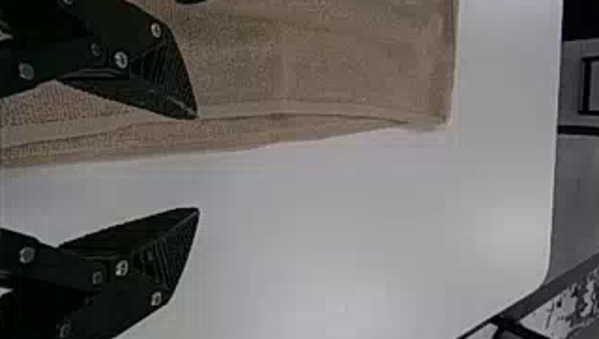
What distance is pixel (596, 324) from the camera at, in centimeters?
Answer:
Around 281 centimeters.
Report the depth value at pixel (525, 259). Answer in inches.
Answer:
Roughly 21 inches.
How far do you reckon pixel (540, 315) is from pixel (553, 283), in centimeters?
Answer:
My estimate is 21 centimeters.
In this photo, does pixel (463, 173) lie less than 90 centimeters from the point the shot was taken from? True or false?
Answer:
True
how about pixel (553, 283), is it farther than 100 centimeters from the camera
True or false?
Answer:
True
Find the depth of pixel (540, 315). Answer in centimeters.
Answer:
Roughly 231 centimeters from the viewpoint.
